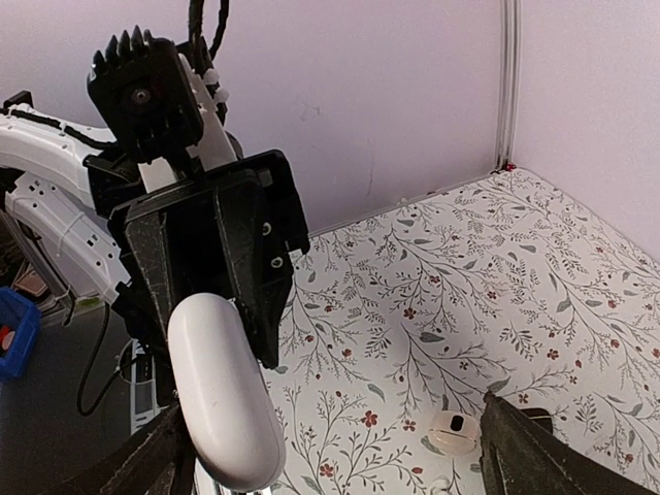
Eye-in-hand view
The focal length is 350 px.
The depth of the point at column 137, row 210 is 15.1 cm.
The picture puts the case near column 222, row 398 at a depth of 8.6 cm.
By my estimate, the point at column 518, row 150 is 73.1 cm from the camera.
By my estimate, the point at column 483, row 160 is 77.7 cm from the camera.
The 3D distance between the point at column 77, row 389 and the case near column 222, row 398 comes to 53.7 cm.
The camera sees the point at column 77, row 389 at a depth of 42.5 cm.
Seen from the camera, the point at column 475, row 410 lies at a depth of 34.8 cm.
